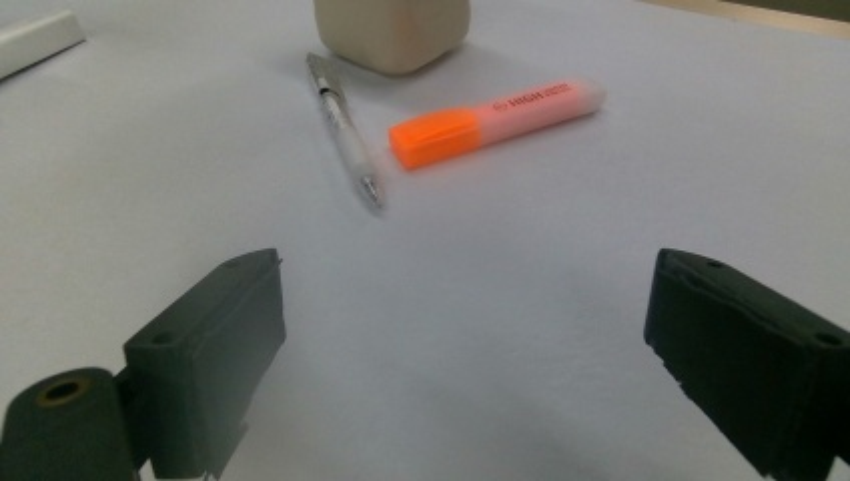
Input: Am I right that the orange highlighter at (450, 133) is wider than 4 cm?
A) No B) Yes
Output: A
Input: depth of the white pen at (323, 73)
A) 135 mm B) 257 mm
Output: B
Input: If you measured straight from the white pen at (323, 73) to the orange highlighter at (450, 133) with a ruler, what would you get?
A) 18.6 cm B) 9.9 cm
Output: B
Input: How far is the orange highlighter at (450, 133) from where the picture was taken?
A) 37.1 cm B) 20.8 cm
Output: B
